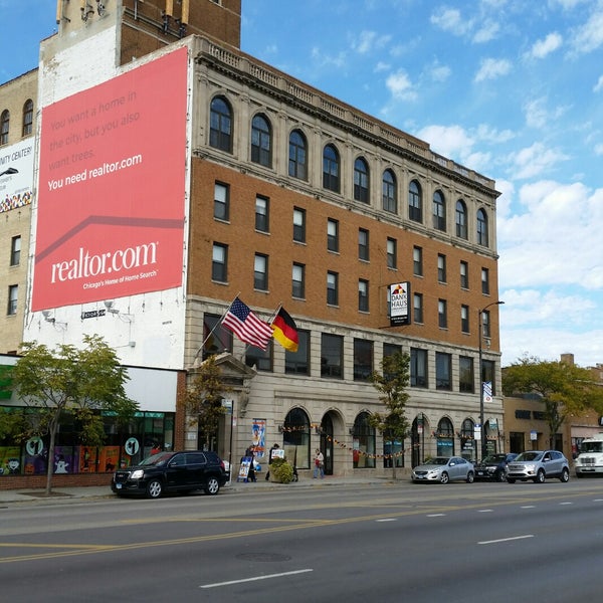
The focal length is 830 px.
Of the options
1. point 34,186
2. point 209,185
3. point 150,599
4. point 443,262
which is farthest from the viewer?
point 443,262

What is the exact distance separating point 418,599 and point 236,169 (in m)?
35.3

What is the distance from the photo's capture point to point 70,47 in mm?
50000

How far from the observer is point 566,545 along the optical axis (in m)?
16.0

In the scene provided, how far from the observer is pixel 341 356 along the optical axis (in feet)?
162

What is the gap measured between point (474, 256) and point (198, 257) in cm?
2789

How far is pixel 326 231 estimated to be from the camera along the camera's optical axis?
49062 millimetres

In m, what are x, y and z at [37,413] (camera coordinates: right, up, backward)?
(-10.57, -4.49, -33.38)

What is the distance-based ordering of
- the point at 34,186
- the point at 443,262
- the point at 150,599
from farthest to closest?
the point at 443,262, the point at 34,186, the point at 150,599

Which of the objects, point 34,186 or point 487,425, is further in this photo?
point 487,425

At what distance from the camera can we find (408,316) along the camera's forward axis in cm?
5075

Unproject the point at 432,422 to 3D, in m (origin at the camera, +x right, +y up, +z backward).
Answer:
(8.71, -8.04, -55.34)

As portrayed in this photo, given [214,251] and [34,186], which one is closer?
[214,251]

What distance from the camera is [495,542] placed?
1620 cm

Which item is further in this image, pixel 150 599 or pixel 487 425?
pixel 487 425

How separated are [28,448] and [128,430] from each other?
4.92m

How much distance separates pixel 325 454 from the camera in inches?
1902

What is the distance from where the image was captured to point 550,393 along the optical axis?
69125 millimetres

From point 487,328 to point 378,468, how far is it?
17.0 m

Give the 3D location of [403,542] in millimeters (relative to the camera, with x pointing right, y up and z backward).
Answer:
(1958, -4620, -15992)

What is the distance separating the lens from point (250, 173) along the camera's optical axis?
44.6 meters

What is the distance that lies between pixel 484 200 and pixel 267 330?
100 feet

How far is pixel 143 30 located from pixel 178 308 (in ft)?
59.2
